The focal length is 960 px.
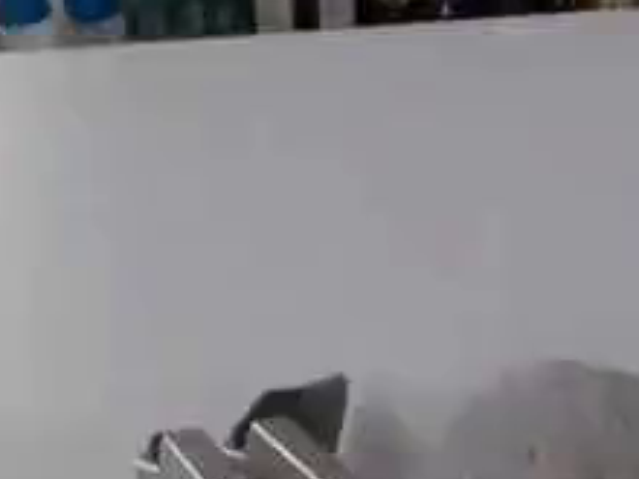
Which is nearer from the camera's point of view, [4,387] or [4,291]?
[4,387]

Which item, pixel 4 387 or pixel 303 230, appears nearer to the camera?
pixel 4 387

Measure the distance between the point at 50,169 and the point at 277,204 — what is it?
7.7 centimetres

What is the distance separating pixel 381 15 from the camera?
119.1 cm

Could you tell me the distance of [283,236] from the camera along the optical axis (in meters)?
0.290

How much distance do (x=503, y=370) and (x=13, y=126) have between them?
0.651 feet

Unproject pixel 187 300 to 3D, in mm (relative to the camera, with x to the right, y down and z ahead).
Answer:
(-34, 16, 271)

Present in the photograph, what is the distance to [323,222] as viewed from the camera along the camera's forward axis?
294 mm

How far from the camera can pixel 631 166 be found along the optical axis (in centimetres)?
30.5

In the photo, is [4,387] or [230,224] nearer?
[4,387]

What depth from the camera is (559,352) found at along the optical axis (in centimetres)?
24.4

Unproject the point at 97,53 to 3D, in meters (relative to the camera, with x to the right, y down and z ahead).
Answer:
(-0.084, -0.072, 0.385)

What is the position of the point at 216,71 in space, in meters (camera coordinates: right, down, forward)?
(-0.037, -0.064, 0.371)

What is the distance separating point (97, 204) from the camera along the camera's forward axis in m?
0.309

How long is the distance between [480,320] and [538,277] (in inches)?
0.97

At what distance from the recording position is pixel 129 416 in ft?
0.789

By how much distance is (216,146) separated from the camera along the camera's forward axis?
0.331 metres

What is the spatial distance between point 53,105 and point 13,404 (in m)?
0.142

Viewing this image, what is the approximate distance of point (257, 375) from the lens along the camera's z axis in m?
0.247

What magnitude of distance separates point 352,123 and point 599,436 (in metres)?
0.152
